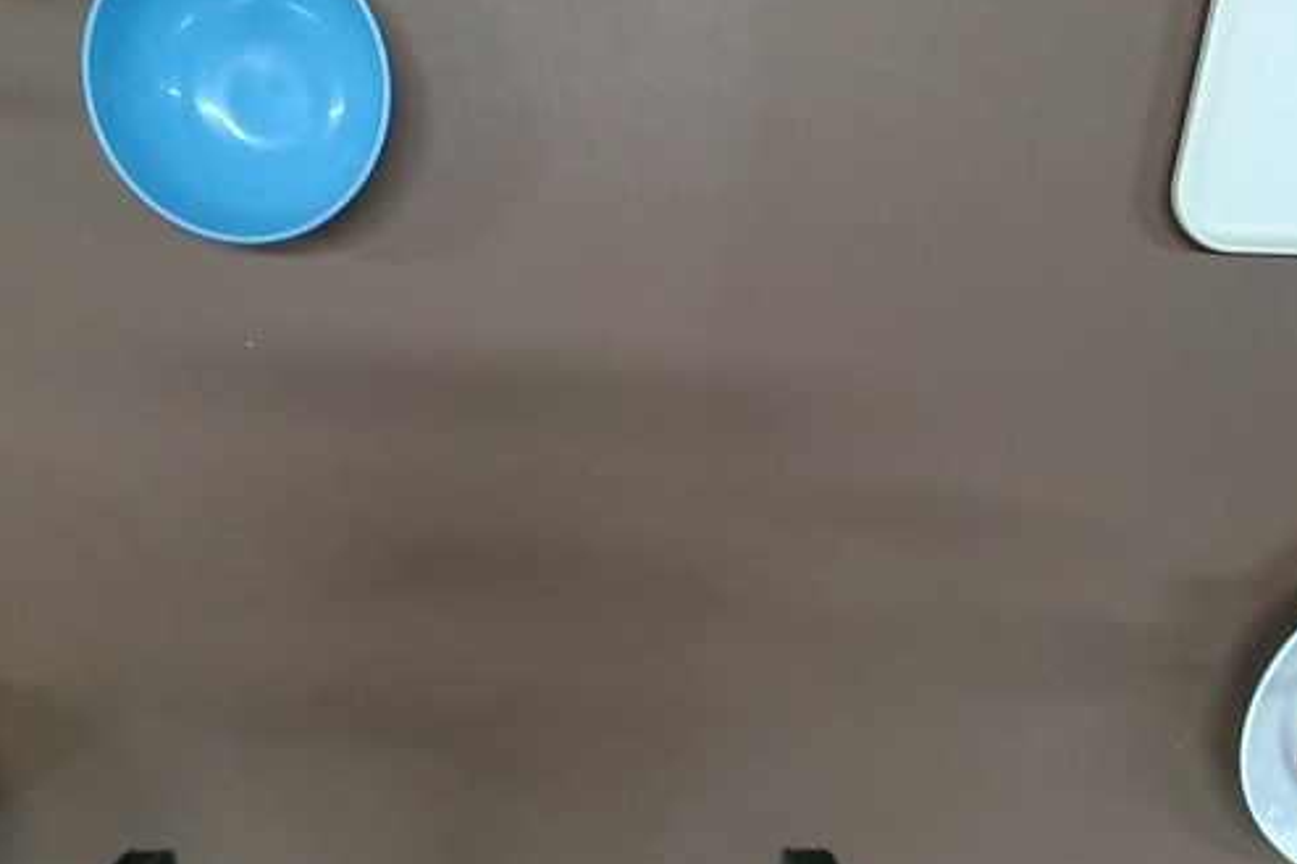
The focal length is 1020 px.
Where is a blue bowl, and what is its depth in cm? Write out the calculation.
Location: (237, 74)
Edges: (85, 78), (389, 78)
Apparent size = 389 - 85 = 304 px
Physical size ≈ 13.3 cm
Depth = focal length * physical size / apparent size = 1020 * 13.3 / 304 = 44.6 cm
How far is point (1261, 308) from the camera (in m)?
0.517
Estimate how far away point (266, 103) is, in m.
0.482
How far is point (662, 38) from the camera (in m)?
0.481
